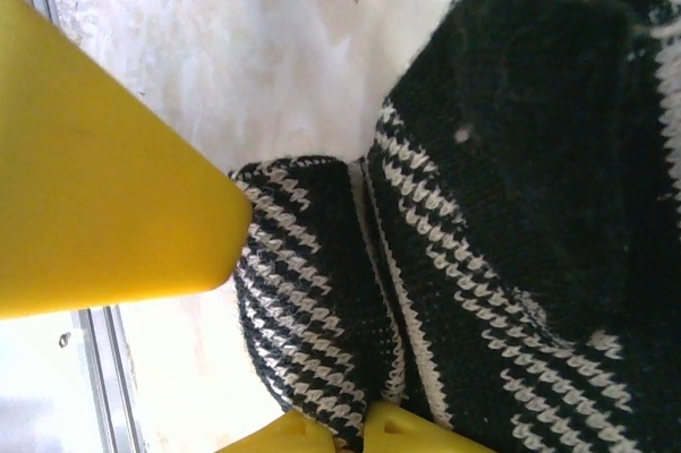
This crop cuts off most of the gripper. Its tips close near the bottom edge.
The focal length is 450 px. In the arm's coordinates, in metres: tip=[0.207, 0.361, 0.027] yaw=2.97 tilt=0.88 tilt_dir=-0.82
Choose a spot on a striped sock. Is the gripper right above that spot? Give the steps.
Striped sock: at (486, 270)
Where the gripper would land: (398, 410)
Gap right in the picture ≈ 0.033 m
Gap up in the picture ≈ 0.033 m
Picture right, in the arm's axes = (cos(yaw), sin(yaw)) = (cos(2.97), sin(2.97)) = (-0.985, 0.171)
Picture up, in the arm's axes = (-sin(yaw), cos(yaw)) = (-0.171, -0.985)
Move = gap right × picture right + gap up × picture up = 0.033 × (-0.985, 0.171) + 0.033 × (-0.171, -0.985) = (-0.038, -0.027) m
Target = tip + move = (0.207, 0.361) + (-0.038, -0.027) = (0.169, 0.334) m
Distance to move = √((-0.038)² + (-0.027)²) = 0.047 m
Lined up (within 0.02 m)? 0.047 ≥ 0.02, so no
